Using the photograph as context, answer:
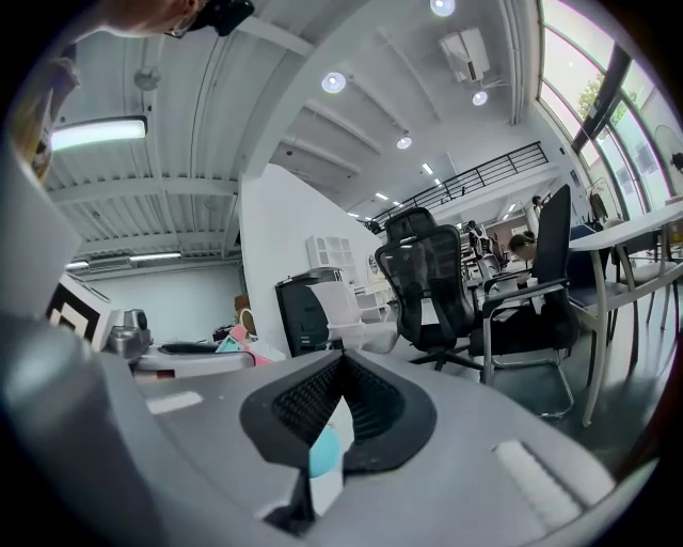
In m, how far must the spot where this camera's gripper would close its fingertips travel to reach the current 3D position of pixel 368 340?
0.935

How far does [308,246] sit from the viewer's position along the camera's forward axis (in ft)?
9.832

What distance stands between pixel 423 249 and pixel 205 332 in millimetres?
4940

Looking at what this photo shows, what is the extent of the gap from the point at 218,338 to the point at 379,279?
11.621ft

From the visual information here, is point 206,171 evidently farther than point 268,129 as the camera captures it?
Yes

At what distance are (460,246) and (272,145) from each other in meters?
1.788

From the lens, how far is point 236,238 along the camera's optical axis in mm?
3066

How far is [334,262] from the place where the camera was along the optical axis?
314.6 cm

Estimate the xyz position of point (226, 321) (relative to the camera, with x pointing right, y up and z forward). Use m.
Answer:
(-3.104, -1.324, 3.642)

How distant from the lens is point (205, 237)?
2860mm

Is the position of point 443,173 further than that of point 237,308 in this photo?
Yes

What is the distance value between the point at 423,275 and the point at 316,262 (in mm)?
2271

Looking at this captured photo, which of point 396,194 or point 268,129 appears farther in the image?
point 396,194

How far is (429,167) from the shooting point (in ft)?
15.850

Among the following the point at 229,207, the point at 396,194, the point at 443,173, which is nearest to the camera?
the point at 229,207

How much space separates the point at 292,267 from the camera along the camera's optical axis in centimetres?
268.2

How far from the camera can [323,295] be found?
3.950ft

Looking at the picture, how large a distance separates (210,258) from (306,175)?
4432 mm

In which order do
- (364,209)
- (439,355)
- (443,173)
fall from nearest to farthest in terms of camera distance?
(439,355)
(443,173)
(364,209)

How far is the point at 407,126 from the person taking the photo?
12.360 feet

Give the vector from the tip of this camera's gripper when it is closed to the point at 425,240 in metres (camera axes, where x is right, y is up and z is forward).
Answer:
(0.441, 0.215, 0.691)

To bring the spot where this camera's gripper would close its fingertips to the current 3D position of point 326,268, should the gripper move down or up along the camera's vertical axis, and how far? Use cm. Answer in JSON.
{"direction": "up", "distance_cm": 7.8}

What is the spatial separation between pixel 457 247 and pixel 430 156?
552.6 centimetres

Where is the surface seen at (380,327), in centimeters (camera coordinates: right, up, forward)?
(26.9, -41.0, 112.6)

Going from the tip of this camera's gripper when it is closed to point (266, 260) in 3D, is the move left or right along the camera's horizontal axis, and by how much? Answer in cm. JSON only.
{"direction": "left", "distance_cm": 78.3}

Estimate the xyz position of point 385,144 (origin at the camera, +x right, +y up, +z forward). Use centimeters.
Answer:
(145.2, 436.0, 463.5)

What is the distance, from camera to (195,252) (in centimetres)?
326.8
